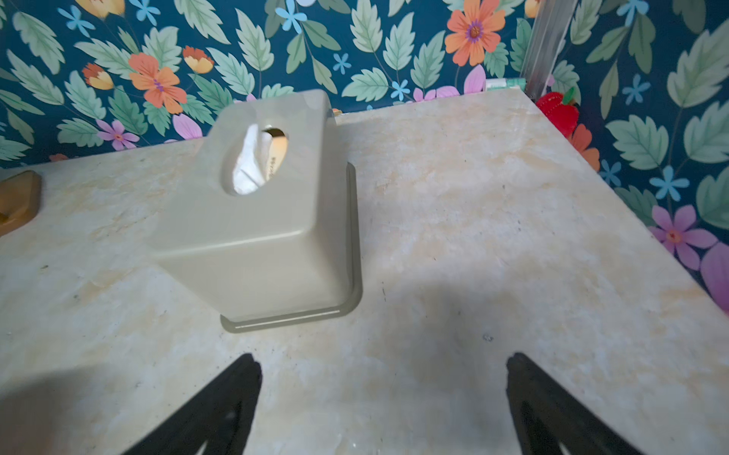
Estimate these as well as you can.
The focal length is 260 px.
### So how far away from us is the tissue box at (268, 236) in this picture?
Roughly 0.153 meters

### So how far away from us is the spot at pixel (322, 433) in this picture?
Roughly 0.171 meters

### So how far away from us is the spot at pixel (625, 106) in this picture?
Roughly 0.299 meters

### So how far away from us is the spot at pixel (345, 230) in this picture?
Roughly 0.247 meters

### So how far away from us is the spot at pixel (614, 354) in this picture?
Roughly 0.180 meters

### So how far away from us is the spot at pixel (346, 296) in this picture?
Roughly 0.220 meters

